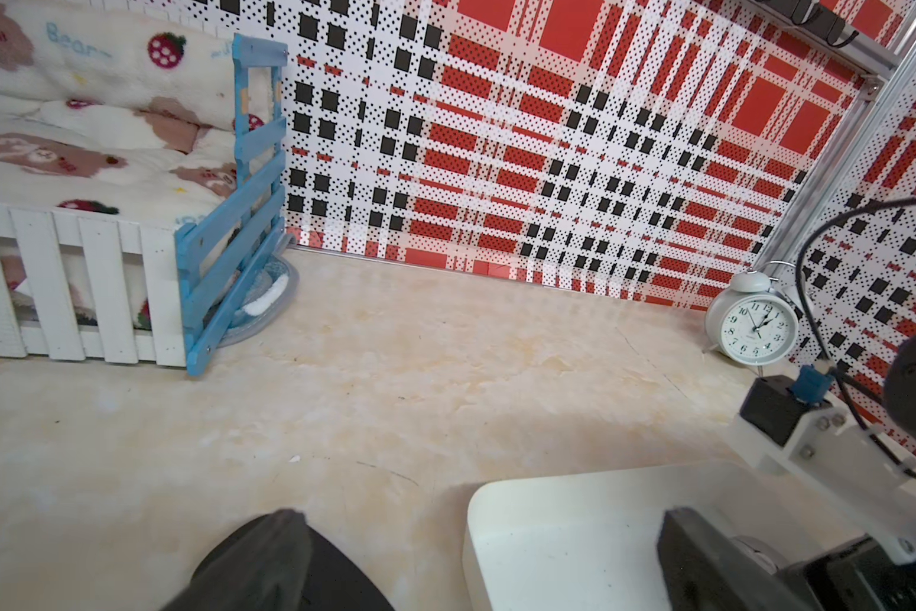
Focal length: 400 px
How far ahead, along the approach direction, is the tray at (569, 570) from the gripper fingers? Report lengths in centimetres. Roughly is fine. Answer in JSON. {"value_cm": 10}
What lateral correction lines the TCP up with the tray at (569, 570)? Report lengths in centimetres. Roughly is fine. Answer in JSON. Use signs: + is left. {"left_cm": -6}
